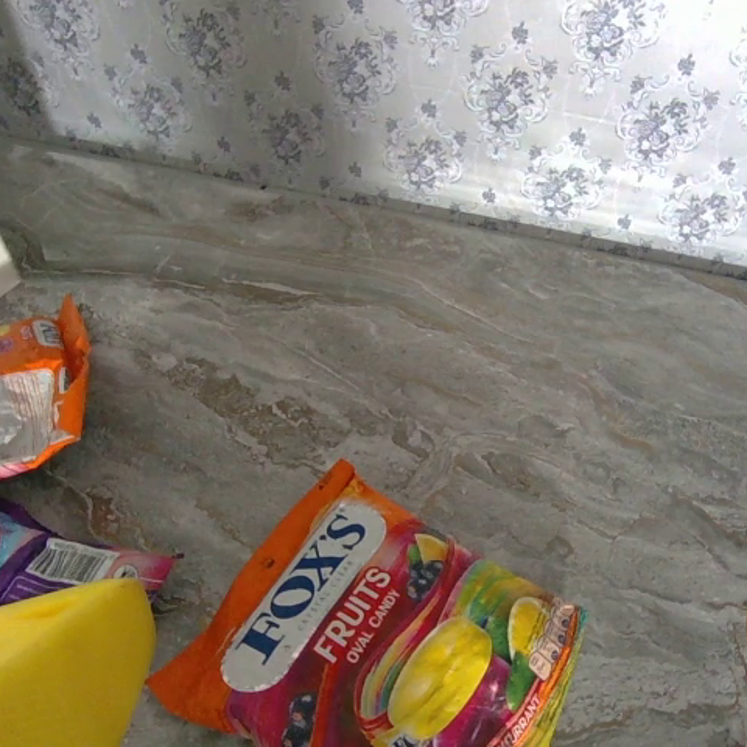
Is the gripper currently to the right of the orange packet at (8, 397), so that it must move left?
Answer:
yes
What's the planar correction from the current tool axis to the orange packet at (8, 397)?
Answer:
8.7 in left / 2.7 in down
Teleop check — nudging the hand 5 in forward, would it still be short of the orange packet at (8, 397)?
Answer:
yes
